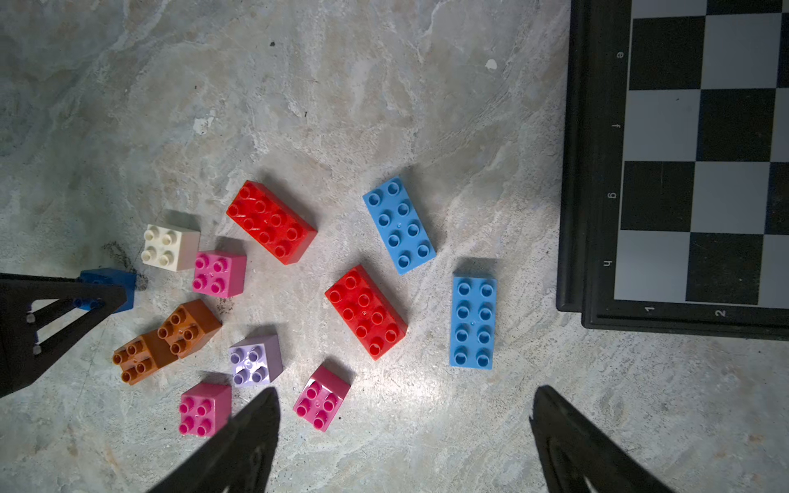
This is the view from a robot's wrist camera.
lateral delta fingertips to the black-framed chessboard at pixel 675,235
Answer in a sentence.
Measured left/right from the fingertips, the black-framed chessboard at pixel 675,235 sits 16.2 cm to the right.
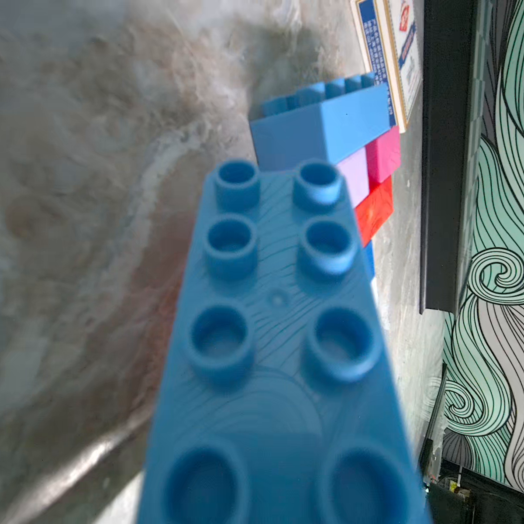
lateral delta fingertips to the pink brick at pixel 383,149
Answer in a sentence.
Measured left/right from the fingertips, the pink brick at pixel 383,149 sits 5.6 cm to the right.
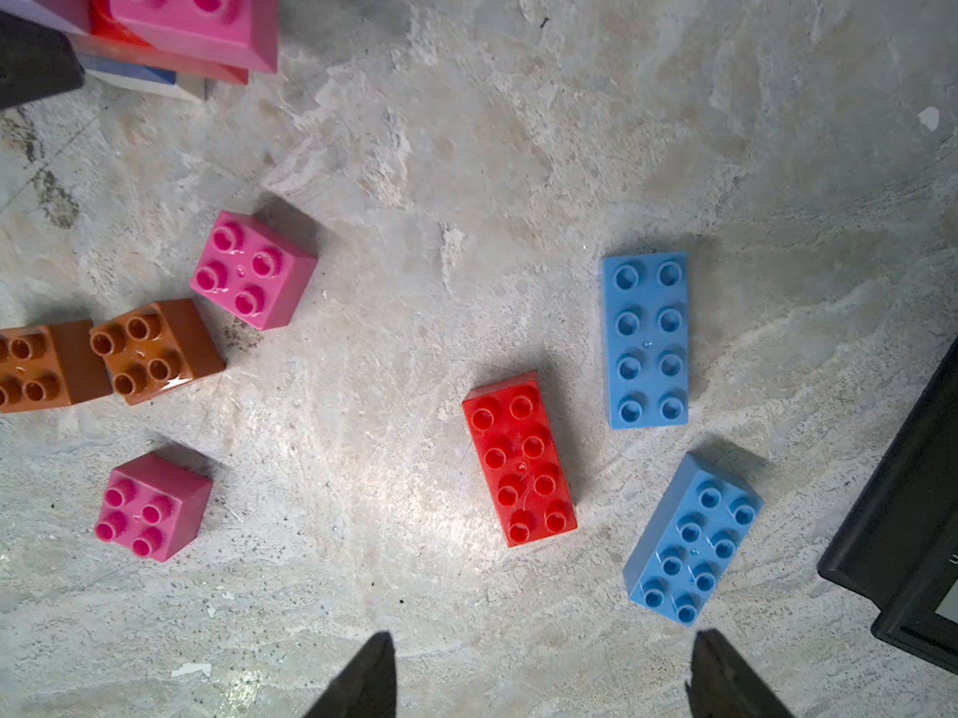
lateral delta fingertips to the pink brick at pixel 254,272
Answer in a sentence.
Measured left/right from the fingertips, the pink brick at pixel 254,272 sits 10.6 cm to the left.
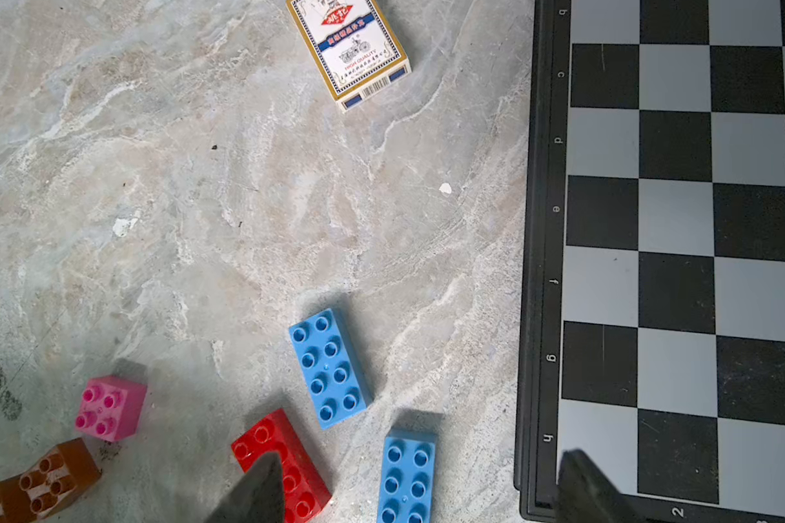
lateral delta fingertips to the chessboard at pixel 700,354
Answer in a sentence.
Measured left/right from the fingertips, the chessboard at pixel 700,354 sits 15.1 cm to the right.
